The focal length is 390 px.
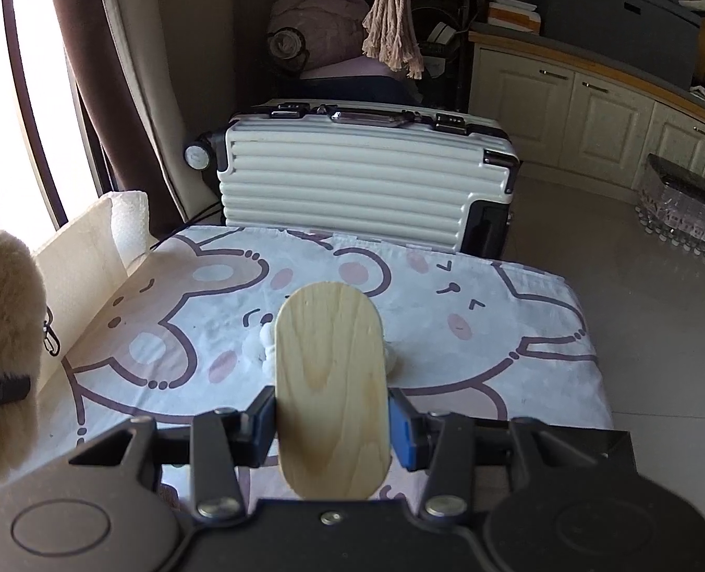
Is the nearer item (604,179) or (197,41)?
(197,41)

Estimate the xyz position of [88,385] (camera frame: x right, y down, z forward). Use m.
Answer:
(-0.334, 0.125, 0.398)

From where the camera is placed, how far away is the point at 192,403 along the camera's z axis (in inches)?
15.38

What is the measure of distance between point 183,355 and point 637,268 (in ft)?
3.85

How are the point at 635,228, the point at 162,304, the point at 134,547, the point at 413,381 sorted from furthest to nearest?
the point at 635,228, the point at 162,304, the point at 413,381, the point at 134,547

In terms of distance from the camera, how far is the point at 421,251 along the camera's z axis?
1.962ft

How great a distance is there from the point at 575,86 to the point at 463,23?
439 millimetres

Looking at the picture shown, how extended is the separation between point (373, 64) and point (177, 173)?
43.7cm

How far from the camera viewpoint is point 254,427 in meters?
0.10

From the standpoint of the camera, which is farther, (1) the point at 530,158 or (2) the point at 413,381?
(1) the point at 530,158

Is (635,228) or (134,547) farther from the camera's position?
(635,228)

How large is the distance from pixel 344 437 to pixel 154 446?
0.206 feet

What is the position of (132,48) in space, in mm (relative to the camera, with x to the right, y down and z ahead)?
(-314, -352, 419)

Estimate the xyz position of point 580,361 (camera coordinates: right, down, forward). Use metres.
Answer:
(0.304, 0.098, 0.445)

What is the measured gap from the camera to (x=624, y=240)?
1035 mm

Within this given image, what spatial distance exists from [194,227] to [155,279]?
0.489ft

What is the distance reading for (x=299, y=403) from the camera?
12.2 cm

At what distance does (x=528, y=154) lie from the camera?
1.27 metres

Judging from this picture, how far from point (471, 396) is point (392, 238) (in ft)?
1.00

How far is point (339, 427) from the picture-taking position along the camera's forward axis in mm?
120

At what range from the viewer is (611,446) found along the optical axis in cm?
30.6

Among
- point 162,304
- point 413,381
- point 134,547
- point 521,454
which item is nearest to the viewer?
point 134,547

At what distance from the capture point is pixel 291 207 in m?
0.63
